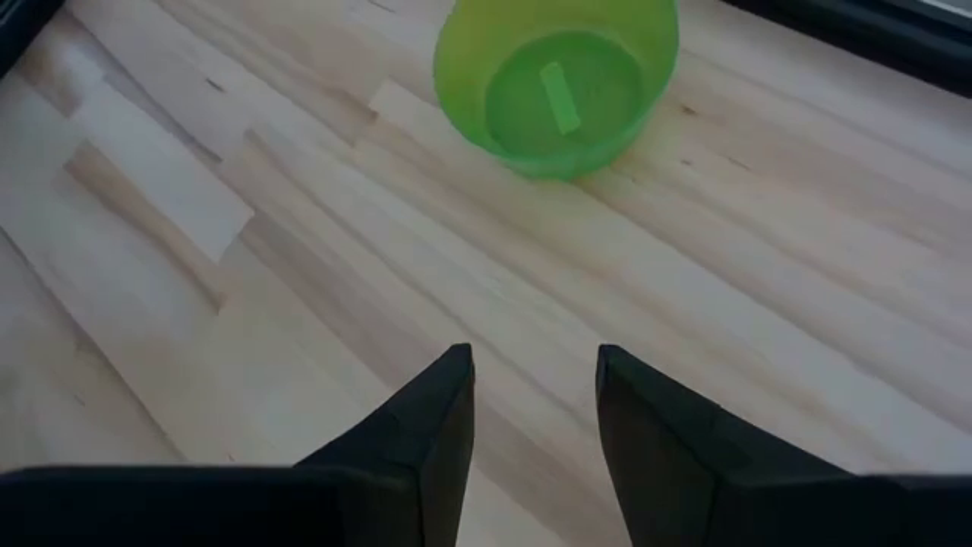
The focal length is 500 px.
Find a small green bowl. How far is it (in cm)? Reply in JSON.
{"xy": [555, 76], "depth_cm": 28.2}
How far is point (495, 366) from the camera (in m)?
0.25
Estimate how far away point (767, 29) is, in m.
0.26
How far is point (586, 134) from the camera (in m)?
0.27
